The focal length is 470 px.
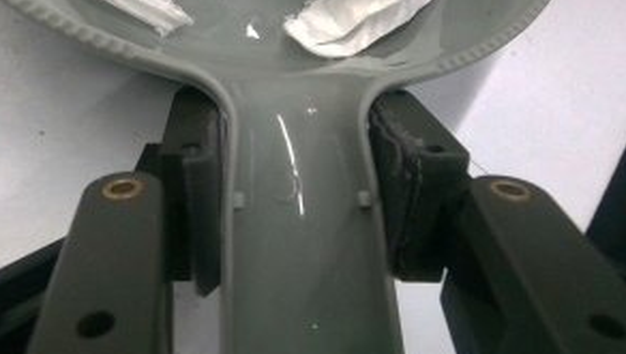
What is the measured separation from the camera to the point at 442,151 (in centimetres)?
8.4

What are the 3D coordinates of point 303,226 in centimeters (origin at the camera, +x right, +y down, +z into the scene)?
(-0.2, 0.9, 8.9)

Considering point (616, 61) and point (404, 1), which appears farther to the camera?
point (616, 61)

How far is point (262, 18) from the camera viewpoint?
0.122 metres

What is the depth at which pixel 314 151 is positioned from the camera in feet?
0.313

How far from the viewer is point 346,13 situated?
0.123 m

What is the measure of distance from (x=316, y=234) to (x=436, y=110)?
0.071 metres

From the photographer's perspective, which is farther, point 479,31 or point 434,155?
point 479,31

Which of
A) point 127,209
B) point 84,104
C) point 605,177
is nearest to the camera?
point 127,209

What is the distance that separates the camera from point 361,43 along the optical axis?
12.5 cm

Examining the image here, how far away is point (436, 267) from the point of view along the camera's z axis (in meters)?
0.091

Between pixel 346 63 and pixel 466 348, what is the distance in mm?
72

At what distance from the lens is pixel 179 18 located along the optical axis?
0.113 m

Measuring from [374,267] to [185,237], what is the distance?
35 mm

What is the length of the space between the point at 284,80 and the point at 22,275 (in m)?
0.066

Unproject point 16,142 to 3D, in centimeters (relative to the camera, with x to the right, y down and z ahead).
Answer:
(-7.0, -0.8, 10.2)

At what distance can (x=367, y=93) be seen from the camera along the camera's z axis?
0.101 metres

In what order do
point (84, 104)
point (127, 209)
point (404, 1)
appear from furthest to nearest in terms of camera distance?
point (404, 1) > point (84, 104) > point (127, 209)

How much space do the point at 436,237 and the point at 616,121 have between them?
0.113 meters

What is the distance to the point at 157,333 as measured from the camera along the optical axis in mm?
52

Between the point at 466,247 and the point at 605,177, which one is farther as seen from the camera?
the point at 605,177

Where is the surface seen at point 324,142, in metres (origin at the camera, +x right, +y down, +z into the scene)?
(0.002, -0.007, 0.096)

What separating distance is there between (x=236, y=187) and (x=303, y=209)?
0.54 inches
